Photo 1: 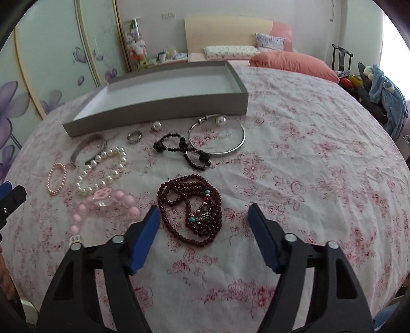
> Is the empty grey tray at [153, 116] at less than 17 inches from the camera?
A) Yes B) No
A) Yes
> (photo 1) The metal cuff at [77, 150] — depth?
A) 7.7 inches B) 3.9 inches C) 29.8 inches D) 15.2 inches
A) 7.7 inches
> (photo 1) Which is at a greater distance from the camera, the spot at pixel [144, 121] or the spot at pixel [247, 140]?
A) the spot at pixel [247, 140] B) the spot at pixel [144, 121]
B) the spot at pixel [144, 121]
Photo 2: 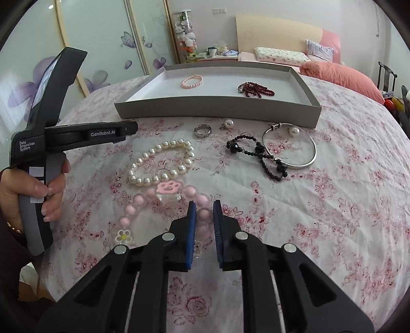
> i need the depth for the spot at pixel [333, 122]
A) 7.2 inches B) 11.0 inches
A) 7.2 inches
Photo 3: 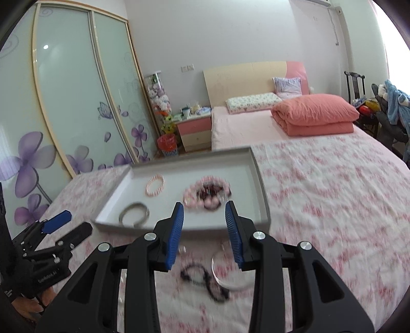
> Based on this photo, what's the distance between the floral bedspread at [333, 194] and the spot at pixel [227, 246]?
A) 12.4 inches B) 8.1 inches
B) 8.1 inches
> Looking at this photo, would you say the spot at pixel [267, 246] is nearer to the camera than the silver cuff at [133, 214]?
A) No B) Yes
B) Yes
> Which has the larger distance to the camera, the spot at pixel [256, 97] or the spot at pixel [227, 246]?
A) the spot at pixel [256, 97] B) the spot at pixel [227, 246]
A) the spot at pixel [256, 97]
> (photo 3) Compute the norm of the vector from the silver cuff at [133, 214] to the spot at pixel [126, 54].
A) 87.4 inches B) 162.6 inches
A) 87.4 inches
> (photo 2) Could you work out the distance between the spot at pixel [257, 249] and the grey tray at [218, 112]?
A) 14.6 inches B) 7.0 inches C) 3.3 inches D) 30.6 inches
B) 7.0 inches
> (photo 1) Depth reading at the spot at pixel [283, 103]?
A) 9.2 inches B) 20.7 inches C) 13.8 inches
A) 9.2 inches
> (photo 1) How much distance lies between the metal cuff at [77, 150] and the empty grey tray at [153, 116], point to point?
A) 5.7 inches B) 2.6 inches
A) 5.7 inches
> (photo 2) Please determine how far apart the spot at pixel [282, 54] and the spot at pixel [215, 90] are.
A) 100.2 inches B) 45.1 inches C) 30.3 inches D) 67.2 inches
D) 67.2 inches
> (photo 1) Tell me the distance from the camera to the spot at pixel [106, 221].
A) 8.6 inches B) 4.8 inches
B) 4.8 inches
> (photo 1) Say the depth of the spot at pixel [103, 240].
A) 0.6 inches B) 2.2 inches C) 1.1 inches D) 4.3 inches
D) 4.3 inches
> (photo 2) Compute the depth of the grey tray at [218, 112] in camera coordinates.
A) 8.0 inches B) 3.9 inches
A) 8.0 inches
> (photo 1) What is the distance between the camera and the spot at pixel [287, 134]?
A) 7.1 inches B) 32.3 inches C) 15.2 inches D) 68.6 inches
A) 7.1 inches
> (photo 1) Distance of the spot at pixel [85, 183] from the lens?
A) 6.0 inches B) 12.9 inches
A) 6.0 inches
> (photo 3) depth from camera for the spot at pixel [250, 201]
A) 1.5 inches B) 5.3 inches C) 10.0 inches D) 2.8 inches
C) 10.0 inches
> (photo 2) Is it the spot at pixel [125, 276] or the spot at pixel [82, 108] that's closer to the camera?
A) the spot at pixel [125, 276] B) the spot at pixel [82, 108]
A) the spot at pixel [125, 276]
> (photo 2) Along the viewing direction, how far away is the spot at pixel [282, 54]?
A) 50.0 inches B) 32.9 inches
A) 50.0 inches
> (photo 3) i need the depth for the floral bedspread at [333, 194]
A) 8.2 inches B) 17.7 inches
A) 8.2 inches
